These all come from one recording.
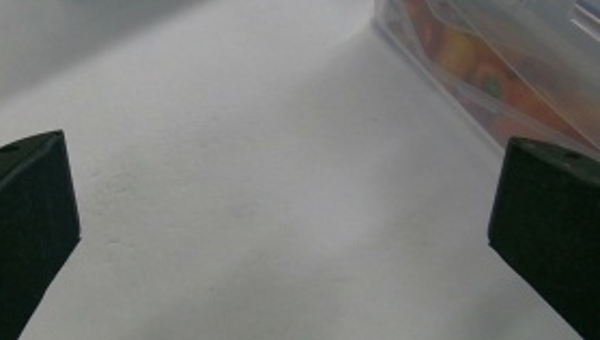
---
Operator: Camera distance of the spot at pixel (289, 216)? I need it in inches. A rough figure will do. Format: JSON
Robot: {"answer_in": 6}
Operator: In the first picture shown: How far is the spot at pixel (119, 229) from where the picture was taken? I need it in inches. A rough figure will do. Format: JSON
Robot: {"answer_in": 6}
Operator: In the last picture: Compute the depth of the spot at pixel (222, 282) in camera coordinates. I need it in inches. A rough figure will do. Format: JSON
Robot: {"answer_in": 5}
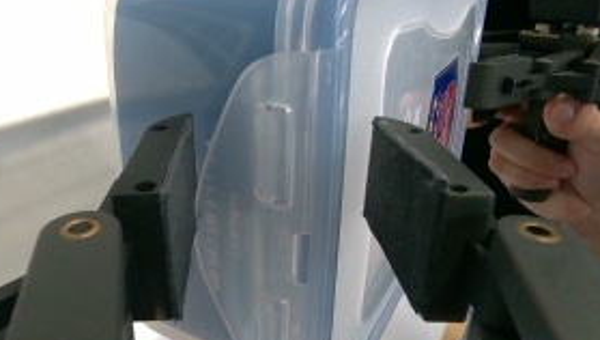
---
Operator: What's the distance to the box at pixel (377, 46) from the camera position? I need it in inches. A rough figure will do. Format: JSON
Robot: {"answer_in": 6}
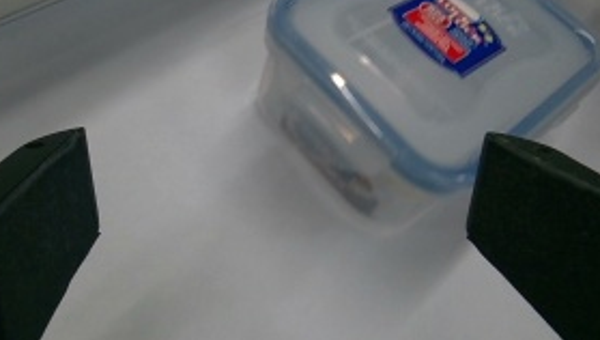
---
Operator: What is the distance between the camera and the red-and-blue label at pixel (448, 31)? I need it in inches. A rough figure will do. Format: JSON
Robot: {"answer_in": 7}
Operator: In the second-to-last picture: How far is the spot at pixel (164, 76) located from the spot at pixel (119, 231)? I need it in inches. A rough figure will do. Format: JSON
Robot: {"answer_in": 4}
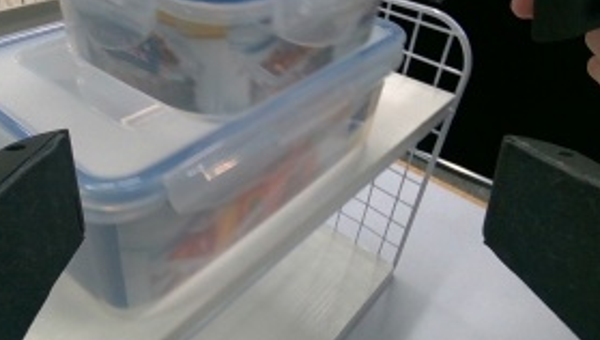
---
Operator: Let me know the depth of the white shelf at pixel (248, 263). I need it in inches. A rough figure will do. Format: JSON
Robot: {"answer_in": 8}
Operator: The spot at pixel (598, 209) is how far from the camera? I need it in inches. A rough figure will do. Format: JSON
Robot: {"answer_in": 3}
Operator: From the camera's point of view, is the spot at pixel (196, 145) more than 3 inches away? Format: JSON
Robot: {"answer": true}
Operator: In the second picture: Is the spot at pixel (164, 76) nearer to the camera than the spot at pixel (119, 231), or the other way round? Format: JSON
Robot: {"answer": "spot at pixel (119, 231)"}
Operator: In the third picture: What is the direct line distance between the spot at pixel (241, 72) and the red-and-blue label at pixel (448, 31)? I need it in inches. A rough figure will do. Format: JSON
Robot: {"answer_in": 3}
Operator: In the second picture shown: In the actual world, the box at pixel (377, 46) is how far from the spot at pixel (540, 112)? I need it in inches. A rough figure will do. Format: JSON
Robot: {"answer_in": 8}
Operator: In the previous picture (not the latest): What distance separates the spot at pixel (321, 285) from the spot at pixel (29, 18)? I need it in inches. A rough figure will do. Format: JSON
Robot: {"answer_in": 6}
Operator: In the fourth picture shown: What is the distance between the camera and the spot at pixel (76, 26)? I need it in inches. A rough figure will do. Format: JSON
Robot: {"answer_in": 7}
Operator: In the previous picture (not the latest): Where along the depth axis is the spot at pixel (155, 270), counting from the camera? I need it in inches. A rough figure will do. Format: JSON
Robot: {"answer_in": 6}
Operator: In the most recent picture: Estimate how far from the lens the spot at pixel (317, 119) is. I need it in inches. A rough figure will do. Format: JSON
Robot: {"answer_in": 8}
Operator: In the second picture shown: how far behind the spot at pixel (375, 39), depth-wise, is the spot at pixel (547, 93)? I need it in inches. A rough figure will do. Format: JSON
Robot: {"answer_in": 4}
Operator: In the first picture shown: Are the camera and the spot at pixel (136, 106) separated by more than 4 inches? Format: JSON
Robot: {"answer": true}
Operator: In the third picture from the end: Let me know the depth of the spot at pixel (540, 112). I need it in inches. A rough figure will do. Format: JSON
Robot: {"answer_in": 12}
